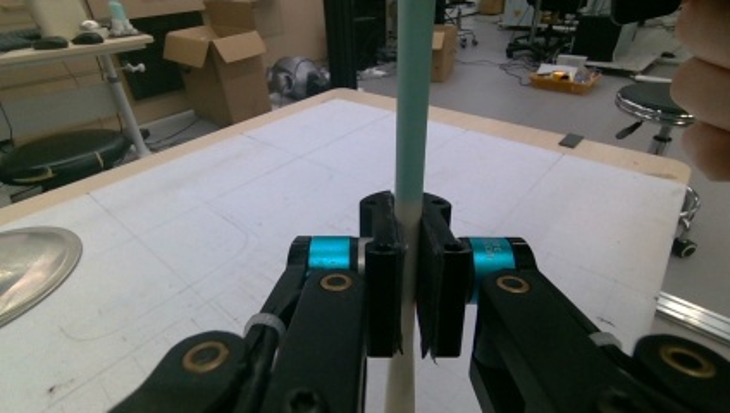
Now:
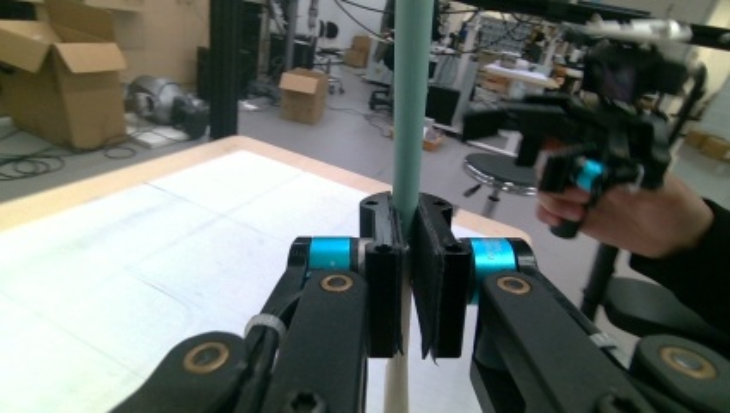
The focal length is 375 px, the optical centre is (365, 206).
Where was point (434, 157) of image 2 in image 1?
[587, 100]
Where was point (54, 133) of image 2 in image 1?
[220, 117]
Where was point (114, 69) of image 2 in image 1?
[257, 54]
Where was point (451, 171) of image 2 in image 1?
[611, 113]
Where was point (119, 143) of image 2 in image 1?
hidden
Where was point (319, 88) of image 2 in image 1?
[446, 42]
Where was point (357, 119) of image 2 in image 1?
[492, 71]
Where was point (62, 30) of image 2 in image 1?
[220, 29]
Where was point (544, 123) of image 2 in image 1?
out of view
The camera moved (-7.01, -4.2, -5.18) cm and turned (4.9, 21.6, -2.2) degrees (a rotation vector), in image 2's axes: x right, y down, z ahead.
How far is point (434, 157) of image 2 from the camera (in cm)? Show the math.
Same point in image 1: (587, 100)
Lens distortion: small
Without the rotation = (587, 100) rotated by (-4.9, -21.6, 2.2) degrees = (425, 150)
Disparity in x = 425 - 434 = -9 px, too small to triangulate
Estimated depth ~ 287.2 cm
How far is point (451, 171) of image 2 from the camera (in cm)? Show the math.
Same point in image 1: (611, 113)
Lens distortion: small
Without the rotation = (611, 113) rotated by (-4.9, -21.6, 2.2) degrees = (442, 163)
Disparity in x = 442 - 451 = -9 px, too small to triangulate
Estimated depth ~ 265.9 cm
